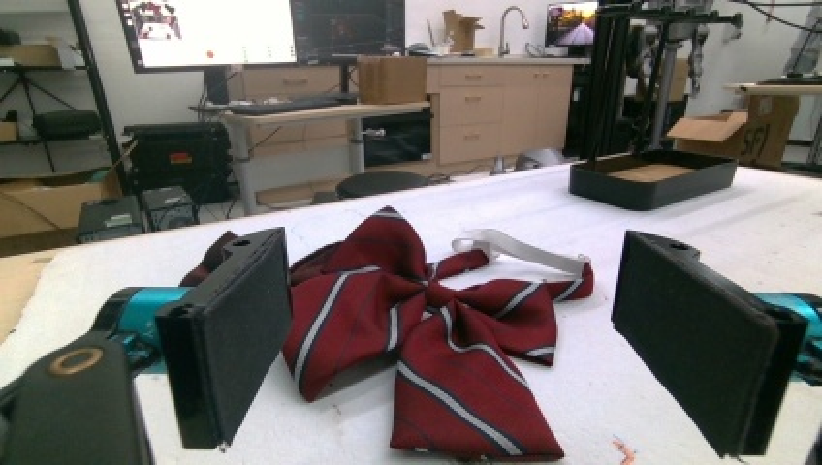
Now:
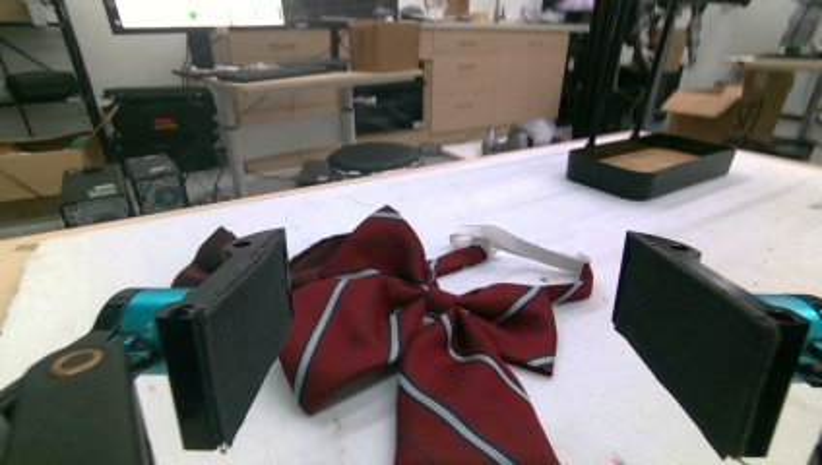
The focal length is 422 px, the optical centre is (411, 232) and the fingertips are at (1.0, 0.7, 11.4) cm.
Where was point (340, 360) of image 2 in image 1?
[339, 348]
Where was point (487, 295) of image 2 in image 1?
[487, 290]
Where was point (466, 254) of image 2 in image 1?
[467, 258]
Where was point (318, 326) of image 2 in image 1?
[319, 317]
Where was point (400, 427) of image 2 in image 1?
[398, 410]
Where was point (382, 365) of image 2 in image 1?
[381, 352]
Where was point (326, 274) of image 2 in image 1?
[327, 270]
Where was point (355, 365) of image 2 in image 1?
[354, 352]
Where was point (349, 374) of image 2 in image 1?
[348, 361]
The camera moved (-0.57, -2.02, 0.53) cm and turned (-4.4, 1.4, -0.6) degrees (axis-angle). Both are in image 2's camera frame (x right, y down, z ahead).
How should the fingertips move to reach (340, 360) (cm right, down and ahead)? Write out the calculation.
Match in image 1: (339, 348)
Lens distortion: small
Corrected for the turn = (339, 348) rotated by (4.4, -1.4, 0.6) degrees = (329, 313)
Parallax in y = 313 - 360 = -47 px
Pixels from centre = 313 - 232 = 81 px
Depth = (focal length * move down - pixels from centre * move ahead) / parallax = (422 * (-2.02) - 81 * 0.53) / (-47) = (-852.44 - 42.93) / (-47) = -895.37 / (-47) = 19.1 cm
Right of the camera = (x - centre x) * depth / focal length = (340 - 411) * 19.1 / 422 = -3.2 cm
Down from the camera = (y - centre y) * depth / focal length = (360 - 232) * 19.1 / 422 = 5.8 cm
Offset = (right, down, depth) - fingertips = (-3.2, 5.8, 19.1) - (1.0, 0.7, 11.4) = (-4.2, 5.1, 7.7) cm
Would the fingertips close on that exact spot? no
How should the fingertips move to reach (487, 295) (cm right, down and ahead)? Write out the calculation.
Match in image 1: (487, 290)
Lens distortion: small
Corrected for the turn = (487, 290) rotated by (4.4, -1.4, 0.6) degrees = (475, 258)
Parallax in y = 258 - 295 = -37 px
Pixels from centre = 258 - 232 = 26 px
Depth = (focal length * move down - pixels from centre * move ahead) / parallax = (422 * (-2.02) - 26 * 0.53) / (-37) = (-852.44 - 13.78) / (-37) = -866.22 / (-37) = 23.4 cm
Right of the camera = (x - centre x) * depth / focal length = (487 - 411) * 23.4 / 422 = 4.2 cm
Down from the camera = (y - centre y) * depth / focal length = (295 - 232) * 23.4 / 422 = 3.5 cm
Offset = (right, down, depth) - fingertips = (4.2, 3.5, 23.4) - (1.0, 0.7, 11.4) = (3.2, 2.8, 12.0) cm
Would the fingertips close on that exact spot? no
